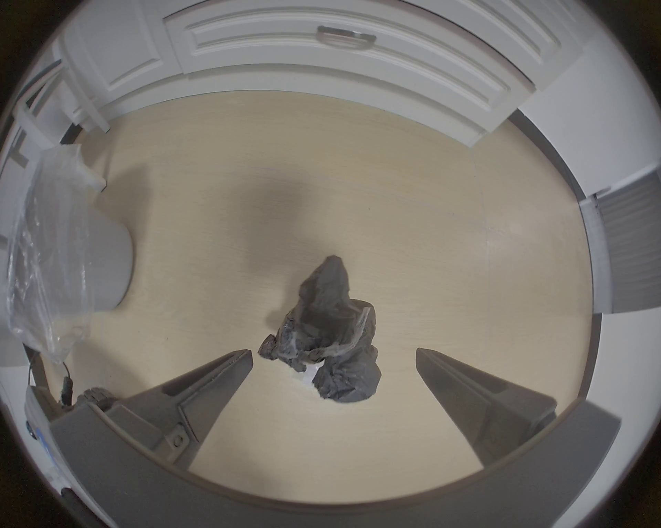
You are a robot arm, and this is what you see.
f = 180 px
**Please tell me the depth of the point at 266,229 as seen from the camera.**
The camera sees the point at 266,229 at a depth of 10.4in.

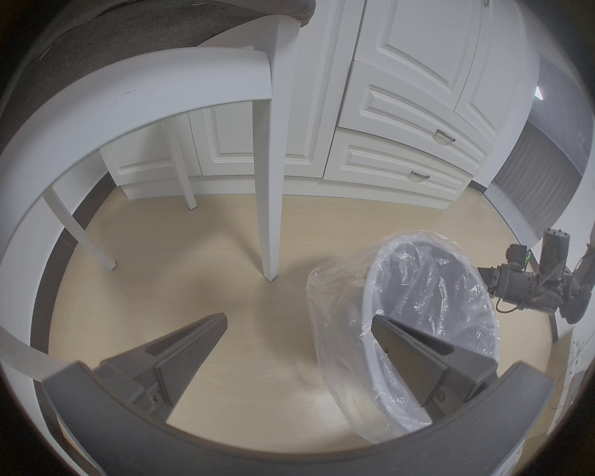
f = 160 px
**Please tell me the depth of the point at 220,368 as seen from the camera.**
The camera sees the point at 220,368 at a depth of 9.5in.

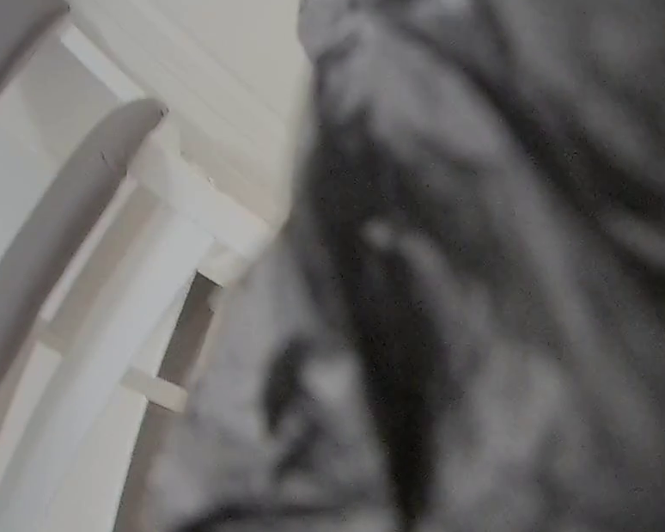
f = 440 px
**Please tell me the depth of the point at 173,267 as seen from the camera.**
The camera sees the point at 173,267 at a depth of 11.4in.

